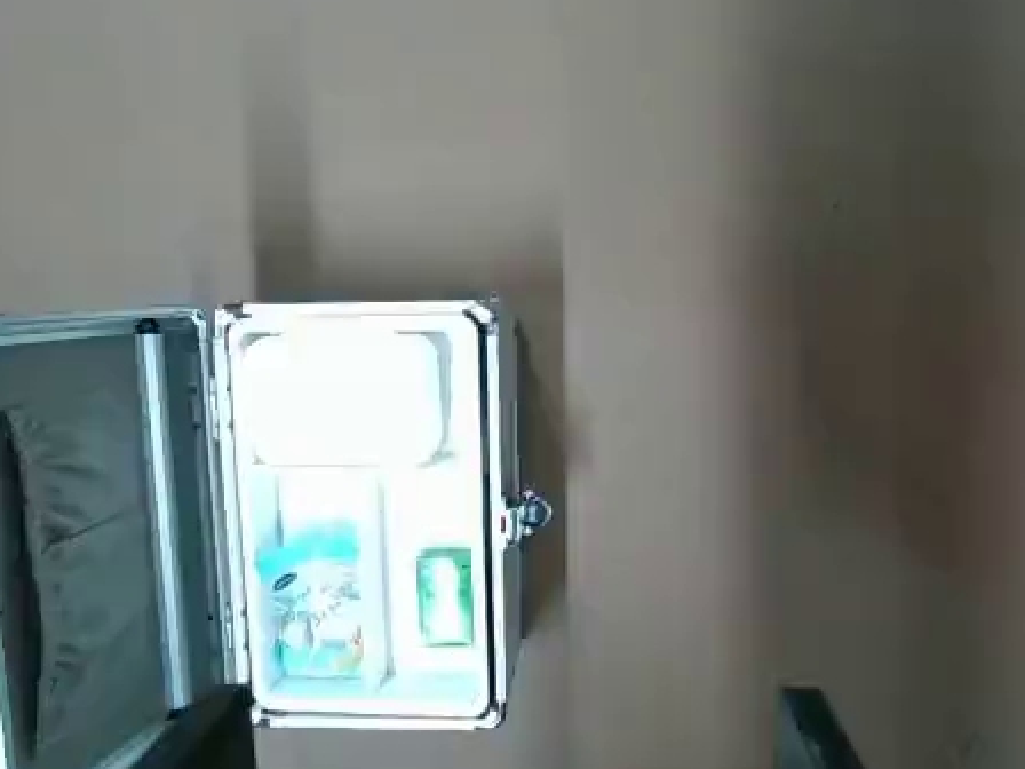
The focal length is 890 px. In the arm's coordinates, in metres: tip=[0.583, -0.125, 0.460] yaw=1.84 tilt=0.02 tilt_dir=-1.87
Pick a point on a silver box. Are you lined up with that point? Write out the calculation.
Silver box: at (188, 367)
Going straight down, the gripper lands at: (579, 410)
Offset right in the picture ≈ -0.219 m
Offset up in the picture ≈ 0.037 m
Picture right, in the arm's axes = (cos(yaw), sin(yaw)) = (cos(1.84), sin(1.84)) = (-0.266, 0.964)
Picture up, in the arm's axes = (-sin(yaw), cos(yaw)) = (-0.964, -0.266)
Move = offset right × picture right + offset up × picture up = -0.219 × (-0.266, 0.964) + 0.037 × (-0.964, -0.266) = (0.023, -0.221) m
New position = tip + move = (0.583, -0.125) + (0.023, -0.221) = (0.606, -0.346) m
Distance to move = √(0.023² + (-0.221)²) = 0.222 m
Lined up (within 0.02 m)? 0.222 ≥ 0.02, so no
